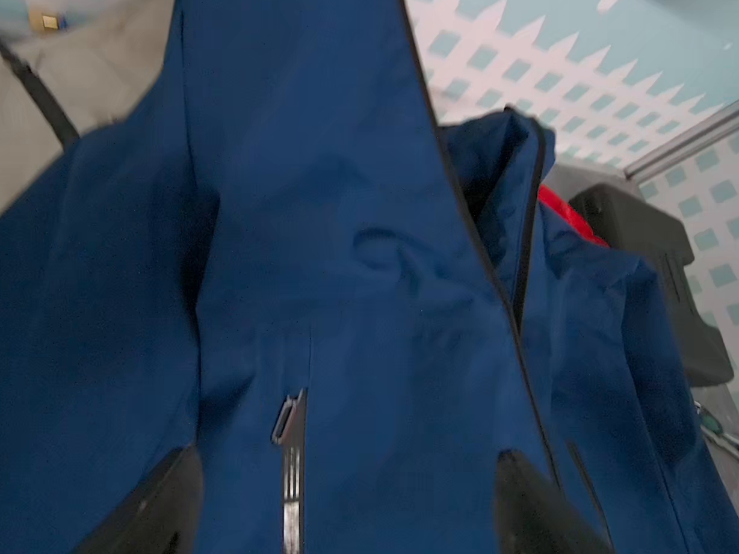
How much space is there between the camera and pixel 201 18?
232mm

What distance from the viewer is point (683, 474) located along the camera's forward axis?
433 mm

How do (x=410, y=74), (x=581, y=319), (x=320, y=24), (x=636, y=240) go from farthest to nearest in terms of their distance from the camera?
1. (x=636, y=240)
2. (x=581, y=319)
3. (x=410, y=74)
4. (x=320, y=24)

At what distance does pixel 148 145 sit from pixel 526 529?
232mm

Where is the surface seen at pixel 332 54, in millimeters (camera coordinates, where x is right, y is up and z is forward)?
(-24, 132, 245)

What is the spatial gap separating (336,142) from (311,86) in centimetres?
3.5

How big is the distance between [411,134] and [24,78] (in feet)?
0.981

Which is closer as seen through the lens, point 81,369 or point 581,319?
point 81,369

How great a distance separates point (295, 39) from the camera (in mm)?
235

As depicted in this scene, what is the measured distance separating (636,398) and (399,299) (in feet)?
0.980

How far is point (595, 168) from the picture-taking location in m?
0.755

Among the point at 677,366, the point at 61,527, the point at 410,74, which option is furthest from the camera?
the point at 677,366

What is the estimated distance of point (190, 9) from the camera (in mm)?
232

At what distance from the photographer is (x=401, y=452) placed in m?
0.249

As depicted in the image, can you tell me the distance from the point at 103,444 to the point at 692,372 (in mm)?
628

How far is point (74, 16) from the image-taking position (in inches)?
13.30

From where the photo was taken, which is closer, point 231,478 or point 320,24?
point 231,478

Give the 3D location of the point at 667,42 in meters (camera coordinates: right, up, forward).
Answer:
(0.378, 0.283, 0.523)

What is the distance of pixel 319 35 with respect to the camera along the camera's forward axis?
24.1 cm

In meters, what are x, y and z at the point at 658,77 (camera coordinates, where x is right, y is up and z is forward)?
(0.407, 0.266, 0.582)

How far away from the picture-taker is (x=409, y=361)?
0.256m

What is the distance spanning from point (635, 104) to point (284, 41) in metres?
0.616
